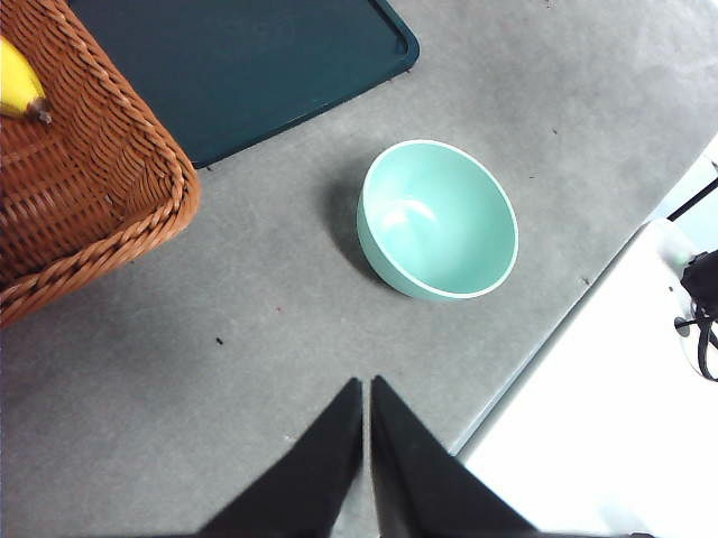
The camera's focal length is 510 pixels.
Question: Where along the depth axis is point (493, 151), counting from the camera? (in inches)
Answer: Roughly 18.5 in

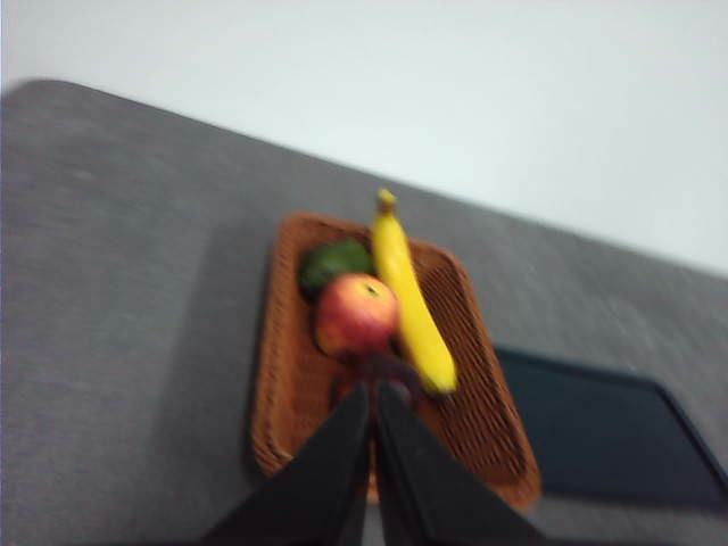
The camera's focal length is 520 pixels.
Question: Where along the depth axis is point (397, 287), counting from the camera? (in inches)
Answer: Roughly 18.6 in

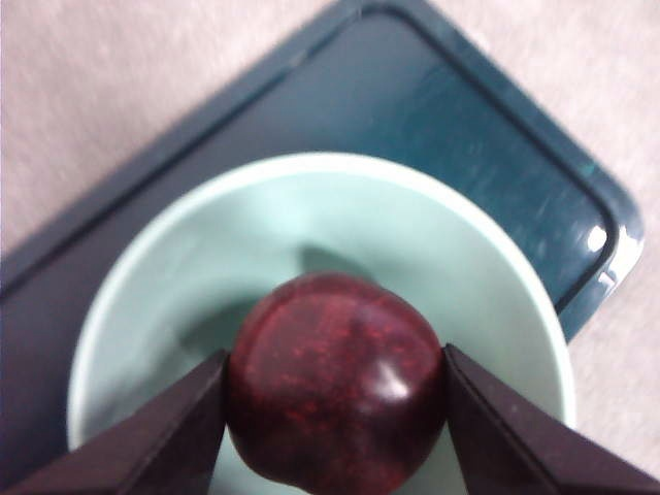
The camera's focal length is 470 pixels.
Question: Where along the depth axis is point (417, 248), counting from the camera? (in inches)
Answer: Roughly 5.8 in

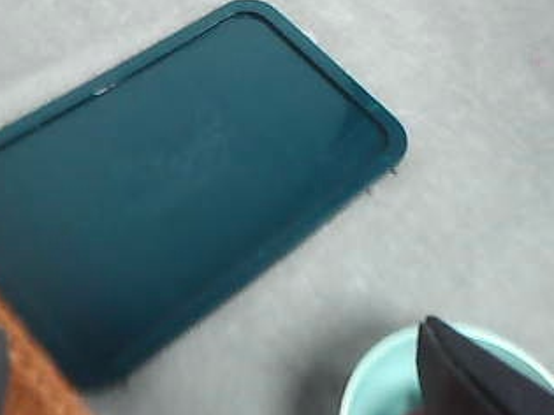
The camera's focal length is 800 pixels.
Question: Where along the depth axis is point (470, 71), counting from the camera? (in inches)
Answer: Roughly 22.4 in

